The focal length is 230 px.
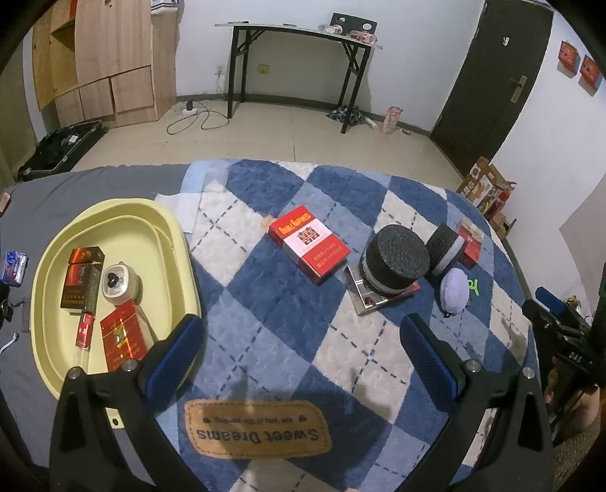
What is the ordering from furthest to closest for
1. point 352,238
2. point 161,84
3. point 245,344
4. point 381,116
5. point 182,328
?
point 381,116 → point 161,84 → point 352,238 → point 245,344 → point 182,328

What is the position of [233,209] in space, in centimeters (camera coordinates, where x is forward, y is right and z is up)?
(29.9, -8.5, 5.8)

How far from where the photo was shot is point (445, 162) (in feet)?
5.583

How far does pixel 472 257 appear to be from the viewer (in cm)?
29.3

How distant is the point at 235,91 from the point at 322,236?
1.912 metres

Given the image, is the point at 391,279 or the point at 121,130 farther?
the point at 121,130

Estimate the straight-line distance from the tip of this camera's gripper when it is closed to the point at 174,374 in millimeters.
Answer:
77

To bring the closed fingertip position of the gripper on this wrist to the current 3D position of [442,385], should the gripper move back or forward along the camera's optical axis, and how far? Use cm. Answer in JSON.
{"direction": "back", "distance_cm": 7.0}

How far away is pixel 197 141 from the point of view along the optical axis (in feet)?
3.880

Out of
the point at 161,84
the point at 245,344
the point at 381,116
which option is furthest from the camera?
the point at 381,116

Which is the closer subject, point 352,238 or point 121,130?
point 352,238

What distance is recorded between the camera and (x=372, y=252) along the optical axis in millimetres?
229

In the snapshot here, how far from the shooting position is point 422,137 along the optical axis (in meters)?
1.910

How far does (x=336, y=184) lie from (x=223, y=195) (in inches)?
6.81

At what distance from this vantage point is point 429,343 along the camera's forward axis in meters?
0.075

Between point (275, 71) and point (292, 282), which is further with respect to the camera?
point (275, 71)

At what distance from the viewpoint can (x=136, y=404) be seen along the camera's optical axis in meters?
0.045

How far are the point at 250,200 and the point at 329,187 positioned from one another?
12.2cm

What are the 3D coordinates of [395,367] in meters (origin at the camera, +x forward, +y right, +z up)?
(0.226, 0.112, -0.131)

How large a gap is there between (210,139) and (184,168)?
109.5 centimetres

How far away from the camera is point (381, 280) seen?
22.4 centimetres

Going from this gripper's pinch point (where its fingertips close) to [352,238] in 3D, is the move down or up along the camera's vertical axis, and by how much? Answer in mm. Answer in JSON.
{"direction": "up", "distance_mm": 54}

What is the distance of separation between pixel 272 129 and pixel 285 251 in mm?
1388

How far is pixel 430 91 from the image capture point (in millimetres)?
1529

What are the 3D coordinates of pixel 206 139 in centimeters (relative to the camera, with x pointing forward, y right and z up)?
(120.9, -55.2, 68.5)

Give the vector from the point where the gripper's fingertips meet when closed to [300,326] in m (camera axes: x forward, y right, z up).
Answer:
(0.108, 0.003, -0.044)

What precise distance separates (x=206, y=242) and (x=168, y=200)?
98 mm
